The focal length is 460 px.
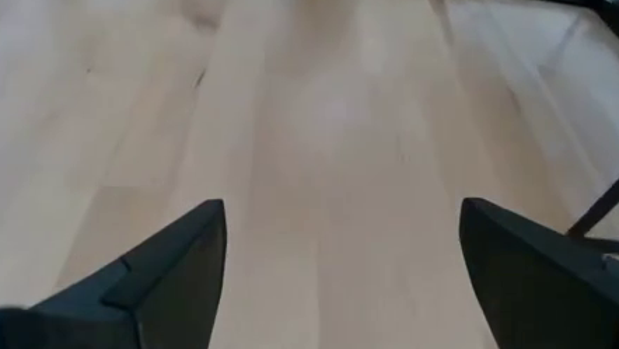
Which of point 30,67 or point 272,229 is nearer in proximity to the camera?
point 272,229

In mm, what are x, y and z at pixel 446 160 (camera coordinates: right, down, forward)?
(105, -11, 355)

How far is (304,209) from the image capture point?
30.1 centimetres

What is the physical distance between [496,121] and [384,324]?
227 millimetres

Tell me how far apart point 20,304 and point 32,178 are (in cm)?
8.5

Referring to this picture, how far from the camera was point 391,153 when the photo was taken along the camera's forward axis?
0.350m

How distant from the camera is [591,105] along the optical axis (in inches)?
17.28

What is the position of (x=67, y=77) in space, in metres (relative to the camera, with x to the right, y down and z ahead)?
(-0.188, -0.075, 0.346)

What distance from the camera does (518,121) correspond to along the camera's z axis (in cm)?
40.5

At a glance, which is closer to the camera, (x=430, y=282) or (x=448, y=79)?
(x=430, y=282)

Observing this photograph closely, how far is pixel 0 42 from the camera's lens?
360mm

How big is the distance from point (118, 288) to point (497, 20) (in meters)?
0.564

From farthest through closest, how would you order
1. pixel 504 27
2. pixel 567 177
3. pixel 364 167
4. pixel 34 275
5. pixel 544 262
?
pixel 504 27, pixel 567 177, pixel 364 167, pixel 34 275, pixel 544 262

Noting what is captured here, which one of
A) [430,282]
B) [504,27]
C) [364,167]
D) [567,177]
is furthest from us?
[504,27]

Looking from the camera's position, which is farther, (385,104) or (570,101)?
(570,101)

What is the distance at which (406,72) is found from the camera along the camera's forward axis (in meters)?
0.427

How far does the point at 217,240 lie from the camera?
0.095m

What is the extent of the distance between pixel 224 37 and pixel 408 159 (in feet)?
0.669

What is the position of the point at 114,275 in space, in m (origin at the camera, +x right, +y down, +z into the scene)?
(-0.030, 0.015, 0.070)

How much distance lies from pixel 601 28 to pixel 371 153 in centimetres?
41.6

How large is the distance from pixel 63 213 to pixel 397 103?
0.267m

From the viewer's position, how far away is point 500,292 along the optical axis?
9.1 cm

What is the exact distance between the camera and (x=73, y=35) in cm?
38.3
